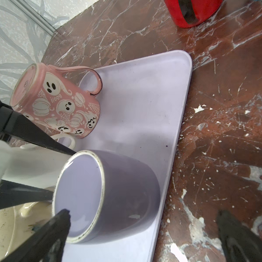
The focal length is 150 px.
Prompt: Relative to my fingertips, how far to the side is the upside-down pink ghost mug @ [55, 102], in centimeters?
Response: 12.9 centimeters left

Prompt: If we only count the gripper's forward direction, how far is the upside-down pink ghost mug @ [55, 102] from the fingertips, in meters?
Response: 0.162 meters

